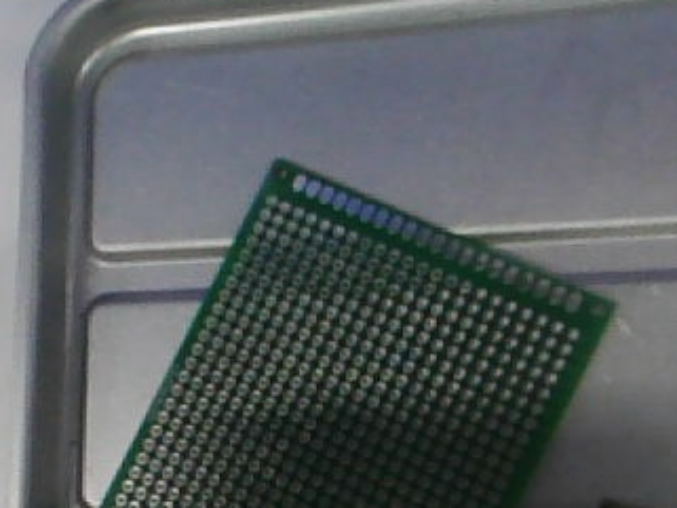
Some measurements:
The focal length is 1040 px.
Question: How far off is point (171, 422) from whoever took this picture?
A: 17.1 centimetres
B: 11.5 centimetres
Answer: A

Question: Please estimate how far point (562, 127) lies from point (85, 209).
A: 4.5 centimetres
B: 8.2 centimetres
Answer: B

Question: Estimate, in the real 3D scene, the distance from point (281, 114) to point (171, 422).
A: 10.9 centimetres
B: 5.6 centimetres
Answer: B

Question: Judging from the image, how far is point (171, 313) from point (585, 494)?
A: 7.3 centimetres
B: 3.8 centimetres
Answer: A

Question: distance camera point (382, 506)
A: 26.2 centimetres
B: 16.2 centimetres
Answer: B

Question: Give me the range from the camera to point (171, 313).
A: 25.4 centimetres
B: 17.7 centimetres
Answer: B

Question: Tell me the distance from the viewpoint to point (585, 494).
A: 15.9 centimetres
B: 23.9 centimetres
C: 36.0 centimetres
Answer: A

